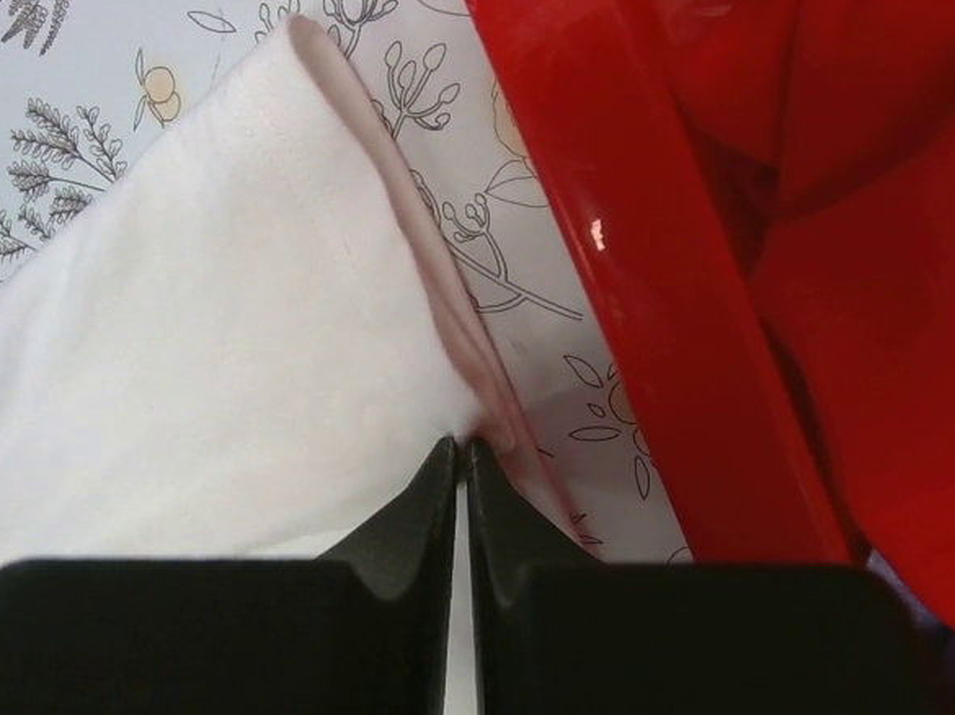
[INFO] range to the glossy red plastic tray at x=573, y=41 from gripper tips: 10 cm.
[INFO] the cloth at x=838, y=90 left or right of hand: Right.
